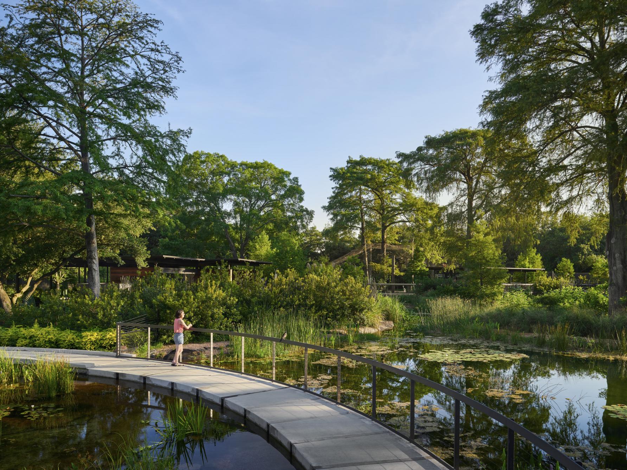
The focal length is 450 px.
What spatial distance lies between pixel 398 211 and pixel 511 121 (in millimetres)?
21089

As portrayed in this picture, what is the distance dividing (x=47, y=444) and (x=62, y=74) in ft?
49.8

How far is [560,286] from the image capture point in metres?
28.1

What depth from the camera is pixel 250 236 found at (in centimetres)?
4915

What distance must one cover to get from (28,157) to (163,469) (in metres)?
16.8

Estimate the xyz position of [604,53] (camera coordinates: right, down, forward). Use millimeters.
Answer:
(10008, -6261, 15751)

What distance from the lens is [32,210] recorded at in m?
15.0

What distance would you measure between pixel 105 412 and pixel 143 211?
13966mm

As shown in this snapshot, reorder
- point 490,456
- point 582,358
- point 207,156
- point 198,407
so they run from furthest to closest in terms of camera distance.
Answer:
point 207,156 → point 582,358 → point 198,407 → point 490,456

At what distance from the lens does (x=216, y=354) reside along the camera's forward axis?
1223cm

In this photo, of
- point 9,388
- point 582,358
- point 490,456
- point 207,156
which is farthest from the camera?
point 207,156

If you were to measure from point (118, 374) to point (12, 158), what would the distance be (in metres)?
13.2

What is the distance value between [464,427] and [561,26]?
1758 centimetres

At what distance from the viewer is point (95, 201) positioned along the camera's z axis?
60.1 feet

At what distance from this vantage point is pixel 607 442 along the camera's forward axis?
20.8ft

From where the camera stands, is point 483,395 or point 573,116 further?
point 573,116

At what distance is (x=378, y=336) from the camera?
15.9 metres

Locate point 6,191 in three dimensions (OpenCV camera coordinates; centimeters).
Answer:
(-1067, -149, 1559)

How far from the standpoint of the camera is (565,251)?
5378cm

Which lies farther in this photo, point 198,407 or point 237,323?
point 237,323

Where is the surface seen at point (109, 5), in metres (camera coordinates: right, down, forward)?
(-8.45, -9.53, 18.65)

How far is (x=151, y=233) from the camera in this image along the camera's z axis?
54.7 meters

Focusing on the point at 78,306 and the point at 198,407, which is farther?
the point at 78,306
